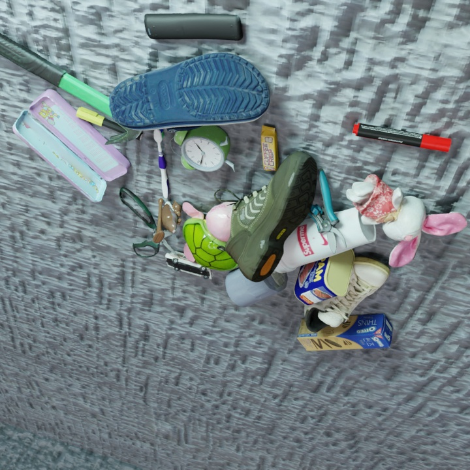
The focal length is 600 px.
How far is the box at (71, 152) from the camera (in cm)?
112.3
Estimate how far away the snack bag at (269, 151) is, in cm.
102.3
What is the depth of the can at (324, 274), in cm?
116.2
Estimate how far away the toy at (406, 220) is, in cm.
100.6
